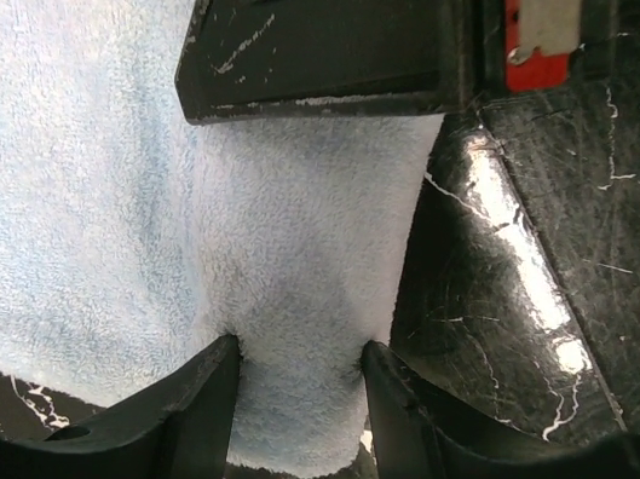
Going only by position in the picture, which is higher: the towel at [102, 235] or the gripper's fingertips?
The towel at [102, 235].
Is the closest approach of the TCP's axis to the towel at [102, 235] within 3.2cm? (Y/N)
N.
